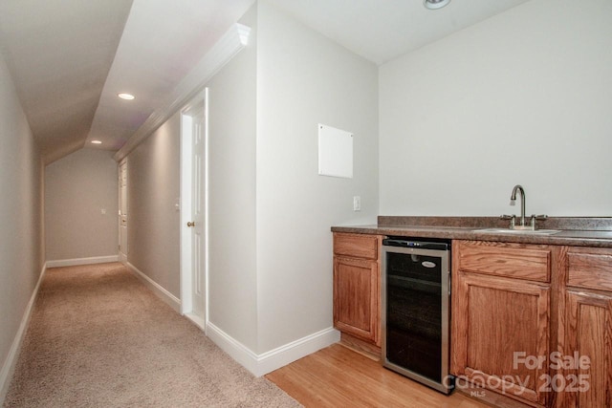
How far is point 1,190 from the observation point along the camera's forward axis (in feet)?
6.64

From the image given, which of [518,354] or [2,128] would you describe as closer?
[518,354]

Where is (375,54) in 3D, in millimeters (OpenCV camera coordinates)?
(631, -1357, 2766)

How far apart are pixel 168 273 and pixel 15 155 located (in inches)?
71.1

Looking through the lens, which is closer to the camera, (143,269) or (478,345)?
(478,345)

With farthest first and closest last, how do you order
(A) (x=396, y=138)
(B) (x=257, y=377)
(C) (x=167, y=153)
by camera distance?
(C) (x=167, y=153) > (A) (x=396, y=138) > (B) (x=257, y=377)

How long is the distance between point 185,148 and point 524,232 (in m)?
2.98

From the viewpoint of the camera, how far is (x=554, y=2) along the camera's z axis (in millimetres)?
1986

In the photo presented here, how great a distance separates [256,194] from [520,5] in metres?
2.24

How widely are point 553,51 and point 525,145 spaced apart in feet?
2.03

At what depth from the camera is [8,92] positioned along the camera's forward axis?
218 centimetres

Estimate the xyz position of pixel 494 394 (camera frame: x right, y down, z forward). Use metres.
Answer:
(1.04, 1.05, 1.67)

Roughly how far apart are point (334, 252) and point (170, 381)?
4.65 feet

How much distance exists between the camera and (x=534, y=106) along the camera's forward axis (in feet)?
6.83

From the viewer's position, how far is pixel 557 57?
1.99 meters

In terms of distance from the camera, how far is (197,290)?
3078 millimetres

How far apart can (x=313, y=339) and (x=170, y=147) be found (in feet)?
8.64

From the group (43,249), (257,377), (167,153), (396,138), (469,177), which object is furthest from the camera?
(43,249)

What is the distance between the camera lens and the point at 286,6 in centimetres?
208

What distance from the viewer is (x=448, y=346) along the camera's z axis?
70.1 inches

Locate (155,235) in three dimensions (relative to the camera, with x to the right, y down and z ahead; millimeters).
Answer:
(-2022, 424, 4082)

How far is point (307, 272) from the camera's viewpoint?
7.57ft

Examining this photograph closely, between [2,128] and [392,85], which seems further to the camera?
[392,85]
